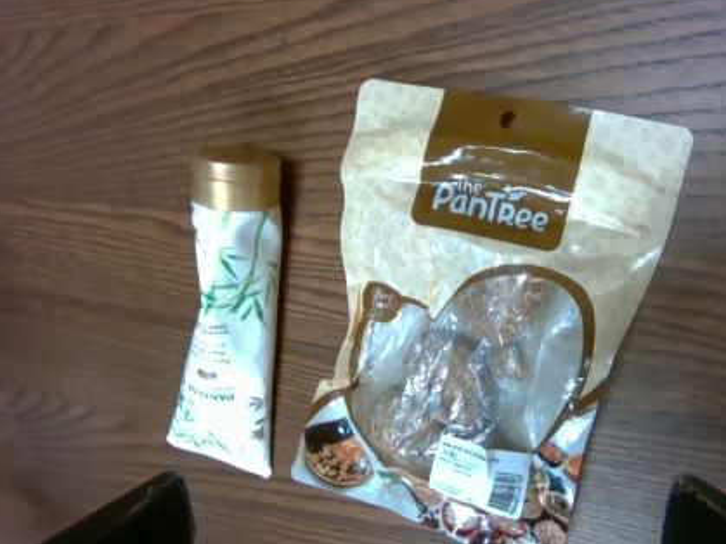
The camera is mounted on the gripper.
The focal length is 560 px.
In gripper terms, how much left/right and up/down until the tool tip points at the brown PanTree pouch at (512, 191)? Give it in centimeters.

right 3.8, up 1.0

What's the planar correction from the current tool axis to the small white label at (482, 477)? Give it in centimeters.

right 2.8, down 12.9

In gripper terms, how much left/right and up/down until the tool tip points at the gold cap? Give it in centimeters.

left 10.1, up 1.1

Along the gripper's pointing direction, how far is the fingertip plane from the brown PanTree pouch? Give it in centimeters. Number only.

18.1

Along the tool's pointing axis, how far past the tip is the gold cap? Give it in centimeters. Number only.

22.2

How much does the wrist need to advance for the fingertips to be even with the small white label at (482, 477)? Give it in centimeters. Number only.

15.0

